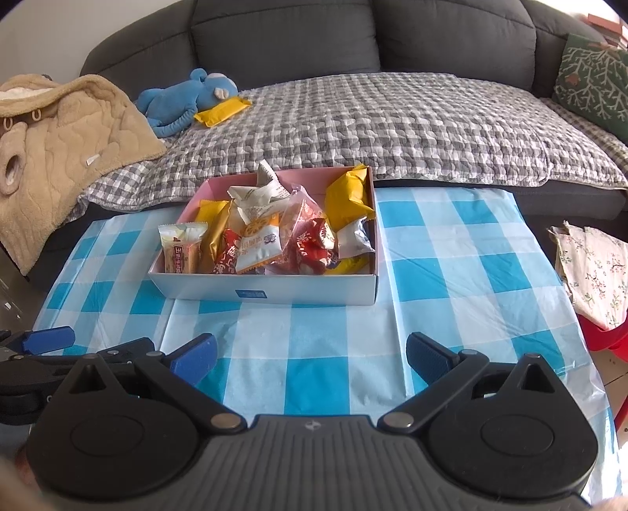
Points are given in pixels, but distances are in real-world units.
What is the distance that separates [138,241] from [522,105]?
3.109ft

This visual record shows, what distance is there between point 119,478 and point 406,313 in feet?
0.900

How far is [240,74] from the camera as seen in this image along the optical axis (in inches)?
28.75

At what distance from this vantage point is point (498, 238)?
323mm

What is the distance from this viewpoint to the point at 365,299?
0.283 metres

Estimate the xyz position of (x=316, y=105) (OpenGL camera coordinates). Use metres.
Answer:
(0.009, 0.329, -0.531)

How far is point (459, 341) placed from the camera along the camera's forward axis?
245 mm

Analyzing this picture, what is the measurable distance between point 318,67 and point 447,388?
900 millimetres

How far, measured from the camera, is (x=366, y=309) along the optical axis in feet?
0.938

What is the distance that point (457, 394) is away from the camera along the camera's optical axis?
0.064 m

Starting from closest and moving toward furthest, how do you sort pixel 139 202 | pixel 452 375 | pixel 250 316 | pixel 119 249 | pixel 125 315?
1. pixel 452 375
2. pixel 250 316
3. pixel 125 315
4. pixel 119 249
5. pixel 139 202

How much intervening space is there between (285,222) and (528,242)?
0.319 metres

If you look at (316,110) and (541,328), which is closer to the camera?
(541,328)

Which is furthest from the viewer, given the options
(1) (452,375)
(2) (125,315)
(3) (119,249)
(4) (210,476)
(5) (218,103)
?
(5) (218,103)

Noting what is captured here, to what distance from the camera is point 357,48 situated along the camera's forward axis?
0.692 m

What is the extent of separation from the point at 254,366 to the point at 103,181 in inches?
20.79

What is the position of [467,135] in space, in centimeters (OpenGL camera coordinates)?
(25.9, 22.0, -39.9)

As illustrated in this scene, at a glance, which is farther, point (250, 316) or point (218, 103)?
point (218, 103)

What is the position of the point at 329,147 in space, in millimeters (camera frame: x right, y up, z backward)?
(27, 184, -422)

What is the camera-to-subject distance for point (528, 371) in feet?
0.226

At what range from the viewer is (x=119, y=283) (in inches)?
14.35

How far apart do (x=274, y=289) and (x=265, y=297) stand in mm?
19

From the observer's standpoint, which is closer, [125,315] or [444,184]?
[125,315]
